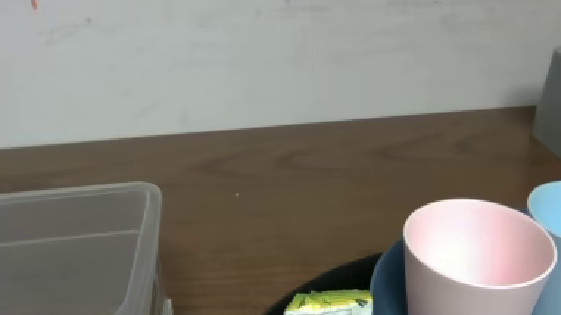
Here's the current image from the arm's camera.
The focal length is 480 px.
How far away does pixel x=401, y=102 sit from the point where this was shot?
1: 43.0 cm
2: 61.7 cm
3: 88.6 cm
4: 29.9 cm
2
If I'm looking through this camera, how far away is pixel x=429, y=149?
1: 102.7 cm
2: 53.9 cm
2
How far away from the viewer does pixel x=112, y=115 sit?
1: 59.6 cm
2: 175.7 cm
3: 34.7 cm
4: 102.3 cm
1
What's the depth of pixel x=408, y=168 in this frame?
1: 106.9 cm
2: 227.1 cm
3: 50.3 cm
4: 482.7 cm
3
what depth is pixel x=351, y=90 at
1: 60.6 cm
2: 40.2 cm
1
